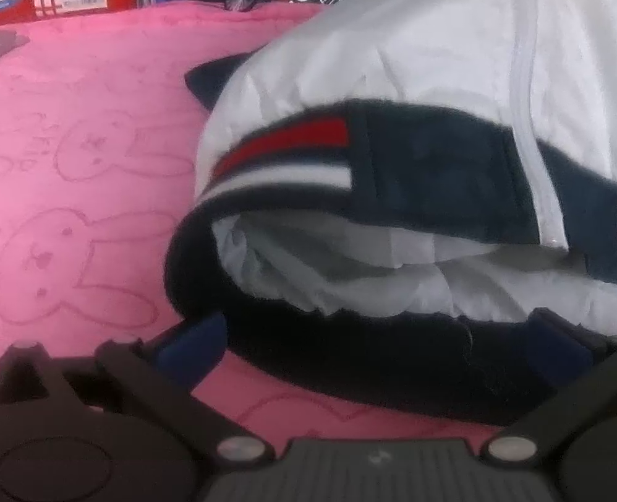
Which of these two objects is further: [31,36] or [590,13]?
[31,36]

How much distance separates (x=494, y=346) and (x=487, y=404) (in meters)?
0.025

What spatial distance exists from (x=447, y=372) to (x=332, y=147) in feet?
0.332

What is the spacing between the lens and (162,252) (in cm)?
23.3

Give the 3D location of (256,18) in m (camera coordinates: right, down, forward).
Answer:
(-0.057, -0.223, 0.410)

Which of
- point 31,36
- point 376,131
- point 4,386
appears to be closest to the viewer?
point 4,386

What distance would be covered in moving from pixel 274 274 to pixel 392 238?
0.056m

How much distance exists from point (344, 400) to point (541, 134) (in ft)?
0.455

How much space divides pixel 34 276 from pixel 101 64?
22.1 cm

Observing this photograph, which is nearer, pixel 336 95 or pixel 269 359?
pixel 336 95

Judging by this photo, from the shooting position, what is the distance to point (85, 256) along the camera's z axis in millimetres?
225

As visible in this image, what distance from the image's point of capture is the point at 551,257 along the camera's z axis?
0.175 meters

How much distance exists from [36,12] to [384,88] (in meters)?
0.474

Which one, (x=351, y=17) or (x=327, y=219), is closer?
(x=351, y=17)

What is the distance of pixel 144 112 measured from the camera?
308 millimetres

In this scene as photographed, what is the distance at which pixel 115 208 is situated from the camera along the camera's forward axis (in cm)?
24.9

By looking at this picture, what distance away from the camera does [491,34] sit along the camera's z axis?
6.54 inches

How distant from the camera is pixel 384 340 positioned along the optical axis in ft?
0.609

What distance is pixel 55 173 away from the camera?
262mm

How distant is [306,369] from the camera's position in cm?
18.1

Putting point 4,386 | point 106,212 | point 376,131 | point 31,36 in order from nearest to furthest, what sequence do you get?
point 4,386 < point 376,131 < point 106,212 < point 31,36

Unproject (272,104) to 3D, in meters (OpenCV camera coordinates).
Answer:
(-0.013, -0.051, 0.158)

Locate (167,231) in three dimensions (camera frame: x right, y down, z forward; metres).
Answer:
(-0.077, -0.009, 0.243)
